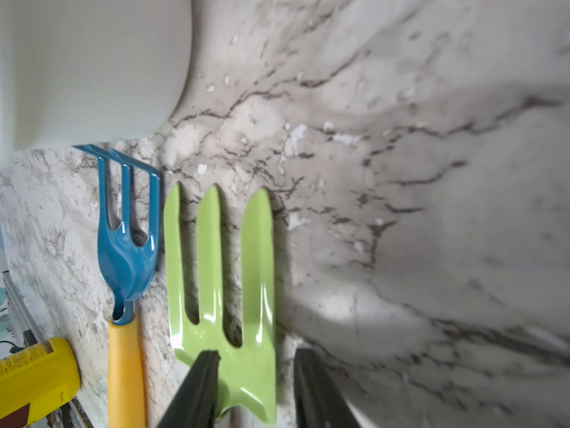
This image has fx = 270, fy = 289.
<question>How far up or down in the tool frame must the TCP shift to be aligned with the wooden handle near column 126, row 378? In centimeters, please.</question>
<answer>down 8.8 cm</answer>
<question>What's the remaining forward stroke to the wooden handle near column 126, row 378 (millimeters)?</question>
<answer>55 mm</answer>
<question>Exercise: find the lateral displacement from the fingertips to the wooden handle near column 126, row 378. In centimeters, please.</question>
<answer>left 8.4 cm</answer>
